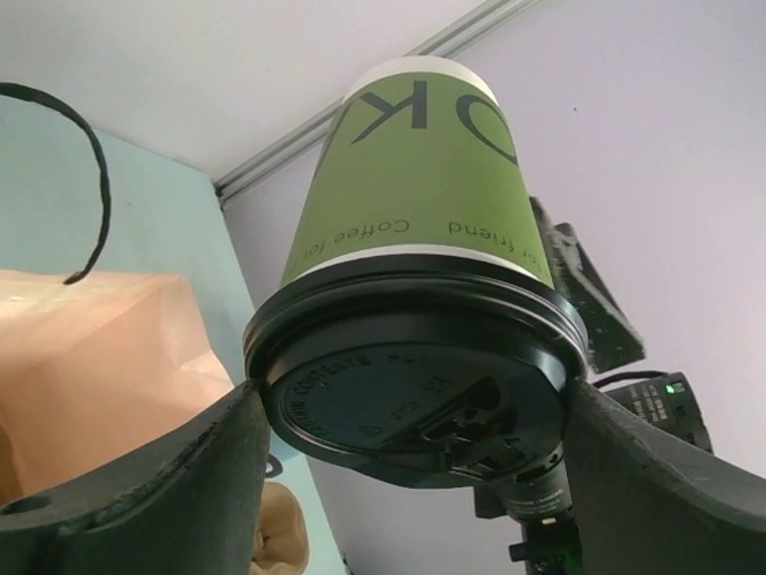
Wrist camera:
Prompt: Find the distance between the black lid at [415, 349] and the camera. [inches]
Response: 4.4 inches.

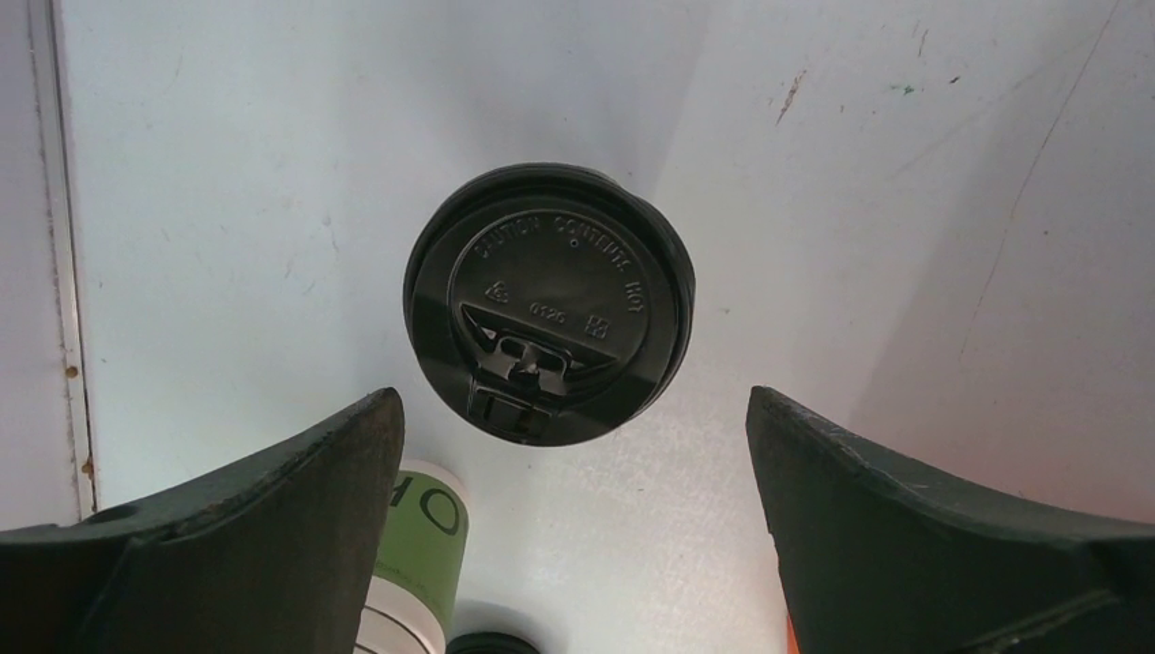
Prompt: Find the distance between the lid at [550, 271] and the camera. [inches]
Response: 6.5 inches.

